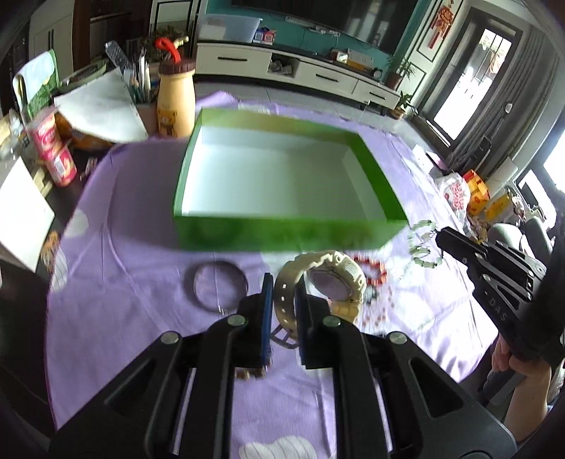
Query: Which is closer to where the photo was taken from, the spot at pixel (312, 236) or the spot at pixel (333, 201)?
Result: It looks like the spot at pixel (312, 236) is nearer.
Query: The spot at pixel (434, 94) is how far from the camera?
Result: The spot at pixel (434, 94) sits about 1976 millimetres away.
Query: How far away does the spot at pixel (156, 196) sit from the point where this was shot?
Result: Roughly 260 millimetres.
